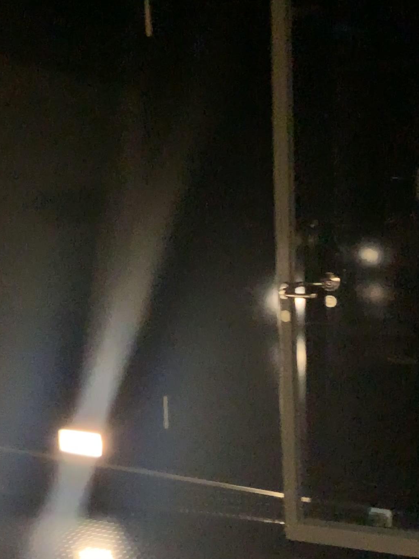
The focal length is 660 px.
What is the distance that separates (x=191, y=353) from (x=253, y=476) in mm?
623

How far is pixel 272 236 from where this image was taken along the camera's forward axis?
2835 millimetres

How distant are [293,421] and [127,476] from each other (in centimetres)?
97

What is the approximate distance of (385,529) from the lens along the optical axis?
273 cm

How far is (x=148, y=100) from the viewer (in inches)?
118

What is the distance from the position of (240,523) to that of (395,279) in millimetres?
1286

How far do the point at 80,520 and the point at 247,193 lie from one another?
1.77 m

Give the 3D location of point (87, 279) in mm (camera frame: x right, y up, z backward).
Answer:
(-611, 0, -3297)

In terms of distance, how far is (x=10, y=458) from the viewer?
371cm

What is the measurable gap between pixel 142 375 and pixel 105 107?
1.31 meters

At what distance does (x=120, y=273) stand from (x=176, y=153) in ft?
2.17

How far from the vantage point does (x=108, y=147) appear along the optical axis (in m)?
3.09

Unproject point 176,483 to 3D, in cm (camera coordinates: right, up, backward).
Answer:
(-16, -98, -326)

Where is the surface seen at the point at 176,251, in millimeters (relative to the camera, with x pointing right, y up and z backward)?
(-154, 129, -3069)

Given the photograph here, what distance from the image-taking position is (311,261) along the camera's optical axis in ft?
9.09

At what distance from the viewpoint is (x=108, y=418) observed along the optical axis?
336 centimetres

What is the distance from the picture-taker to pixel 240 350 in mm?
3012

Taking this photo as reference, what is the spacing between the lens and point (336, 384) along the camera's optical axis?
2.84 meters
